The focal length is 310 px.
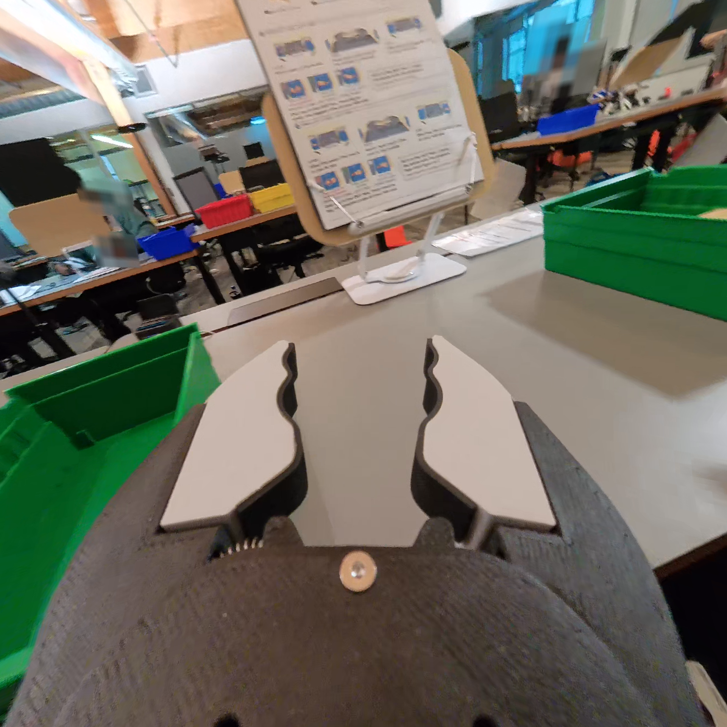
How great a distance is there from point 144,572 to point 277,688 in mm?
32

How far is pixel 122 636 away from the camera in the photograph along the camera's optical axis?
0.142ft

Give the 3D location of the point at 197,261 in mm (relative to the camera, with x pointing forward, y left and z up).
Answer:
(1936, 1054, 648)

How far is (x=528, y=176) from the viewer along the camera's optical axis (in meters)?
2.31

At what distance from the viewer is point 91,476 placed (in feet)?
1.12

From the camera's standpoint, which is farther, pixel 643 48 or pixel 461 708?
pixel 643 48

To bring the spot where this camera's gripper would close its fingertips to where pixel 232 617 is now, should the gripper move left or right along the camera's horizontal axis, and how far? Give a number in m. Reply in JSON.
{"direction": "left", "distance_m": 0.018}

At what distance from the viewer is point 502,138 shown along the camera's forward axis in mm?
3093

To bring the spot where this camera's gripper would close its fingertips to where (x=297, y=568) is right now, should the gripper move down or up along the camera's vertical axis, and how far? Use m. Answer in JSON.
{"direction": "down", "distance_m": 0.044}

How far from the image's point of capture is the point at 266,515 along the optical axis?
6.8cm

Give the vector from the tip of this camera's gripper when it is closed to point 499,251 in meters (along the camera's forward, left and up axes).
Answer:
(0.482, -0.279, 0.219)

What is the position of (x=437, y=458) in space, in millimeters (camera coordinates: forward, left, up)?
(73, -18, -23)

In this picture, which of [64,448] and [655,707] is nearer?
[655,707]

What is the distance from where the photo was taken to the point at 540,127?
7.069 ft

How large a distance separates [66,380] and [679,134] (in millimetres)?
5386

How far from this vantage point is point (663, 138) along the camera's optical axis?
2390 mm

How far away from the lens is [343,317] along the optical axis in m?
0.54

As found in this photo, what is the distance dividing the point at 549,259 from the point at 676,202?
0.20 m

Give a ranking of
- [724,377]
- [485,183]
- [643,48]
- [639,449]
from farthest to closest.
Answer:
[643,48] > [485,183] > [724,377] > [639,449]

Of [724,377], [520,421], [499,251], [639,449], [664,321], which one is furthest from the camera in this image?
[499,251]

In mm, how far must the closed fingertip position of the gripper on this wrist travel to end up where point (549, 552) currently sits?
105

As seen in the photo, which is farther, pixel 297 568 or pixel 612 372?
pixel 612 372

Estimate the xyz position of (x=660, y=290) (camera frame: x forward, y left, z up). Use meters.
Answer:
(0.362, -0.353, 0.087)

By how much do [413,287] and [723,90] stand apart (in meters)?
3.12

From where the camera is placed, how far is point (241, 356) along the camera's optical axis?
1.667 feet

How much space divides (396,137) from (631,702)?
58.3 cm

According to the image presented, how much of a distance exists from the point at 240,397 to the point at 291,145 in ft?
1.61
